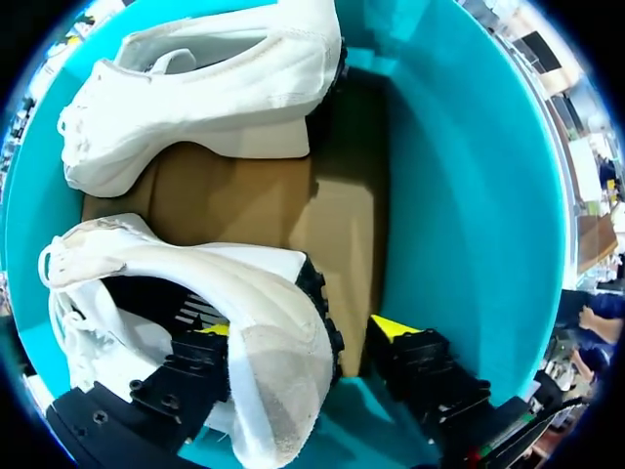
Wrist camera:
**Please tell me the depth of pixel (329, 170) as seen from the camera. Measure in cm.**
It's roughly 15.7 cm from the lens.

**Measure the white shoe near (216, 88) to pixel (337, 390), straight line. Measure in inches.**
I'd say 8.4 in.

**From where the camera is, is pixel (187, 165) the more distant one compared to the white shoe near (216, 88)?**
yes

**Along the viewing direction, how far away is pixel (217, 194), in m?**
About 0.149 m from the camera.

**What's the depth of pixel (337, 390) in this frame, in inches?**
I'd say 5.3 in.

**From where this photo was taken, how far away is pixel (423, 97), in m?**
0.098 m, roughly.

